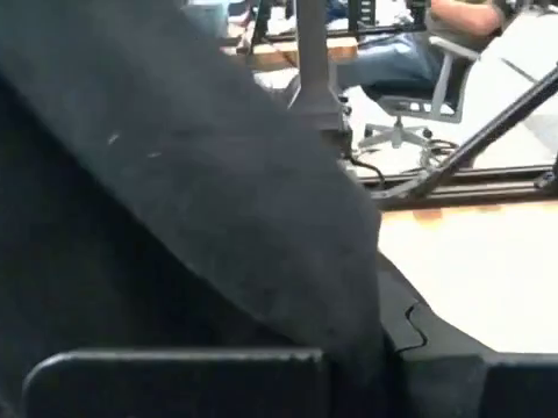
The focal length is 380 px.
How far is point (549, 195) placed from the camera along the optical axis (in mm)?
534

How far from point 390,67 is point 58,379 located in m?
2.088

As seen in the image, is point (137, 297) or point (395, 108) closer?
point (137, 297)

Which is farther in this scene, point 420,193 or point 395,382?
point 420,193

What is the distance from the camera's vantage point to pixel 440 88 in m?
1.895

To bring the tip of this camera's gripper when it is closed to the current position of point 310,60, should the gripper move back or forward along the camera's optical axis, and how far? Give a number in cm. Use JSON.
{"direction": "forward", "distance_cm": 36.6}

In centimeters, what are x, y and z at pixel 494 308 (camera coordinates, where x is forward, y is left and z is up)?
(40.1, -24.1, -11.1)

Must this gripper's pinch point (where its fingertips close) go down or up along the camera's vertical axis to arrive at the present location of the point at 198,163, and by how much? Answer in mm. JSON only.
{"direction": "up", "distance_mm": 27}

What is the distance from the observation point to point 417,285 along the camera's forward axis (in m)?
0.443

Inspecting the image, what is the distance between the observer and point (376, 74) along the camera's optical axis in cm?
191.9

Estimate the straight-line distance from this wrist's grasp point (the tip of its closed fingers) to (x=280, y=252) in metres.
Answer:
0.051

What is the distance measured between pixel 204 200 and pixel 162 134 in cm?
1.3

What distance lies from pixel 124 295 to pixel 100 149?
3.0 centimetres

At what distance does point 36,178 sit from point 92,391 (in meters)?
0.050

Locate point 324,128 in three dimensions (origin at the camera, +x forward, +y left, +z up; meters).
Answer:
(0.477, -0.059, 0.103)

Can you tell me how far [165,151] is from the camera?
0.062 meters

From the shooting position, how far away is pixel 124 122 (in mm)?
63

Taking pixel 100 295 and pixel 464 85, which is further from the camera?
pixel 464 85

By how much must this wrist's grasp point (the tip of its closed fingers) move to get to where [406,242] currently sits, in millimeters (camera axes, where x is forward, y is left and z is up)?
(397, -158, -25)

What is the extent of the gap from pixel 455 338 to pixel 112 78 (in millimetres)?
70

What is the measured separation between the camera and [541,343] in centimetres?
36.1

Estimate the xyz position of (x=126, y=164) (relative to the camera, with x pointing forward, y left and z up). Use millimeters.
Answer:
(63, 25, 7)

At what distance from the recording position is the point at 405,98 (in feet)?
6.461

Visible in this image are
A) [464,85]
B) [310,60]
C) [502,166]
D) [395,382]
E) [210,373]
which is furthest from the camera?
[464,85]

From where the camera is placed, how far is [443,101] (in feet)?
6.429

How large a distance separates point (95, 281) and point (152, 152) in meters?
0.031

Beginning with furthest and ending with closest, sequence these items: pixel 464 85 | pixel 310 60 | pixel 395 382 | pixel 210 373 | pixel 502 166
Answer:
pixel 464 85 → pixel 502 166 → pixel 310 60 → pixel 395 382 → pixel 210 373
